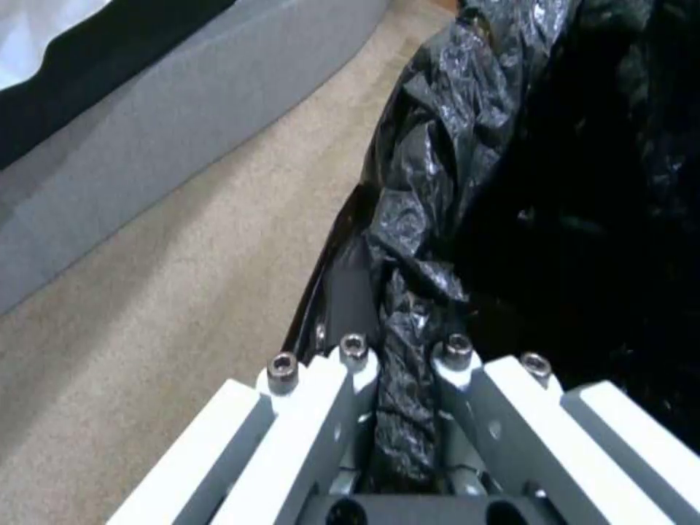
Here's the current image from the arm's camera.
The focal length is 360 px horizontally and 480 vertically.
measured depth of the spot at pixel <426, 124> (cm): 14
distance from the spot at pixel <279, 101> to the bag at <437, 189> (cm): 64
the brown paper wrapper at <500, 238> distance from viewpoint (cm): not found
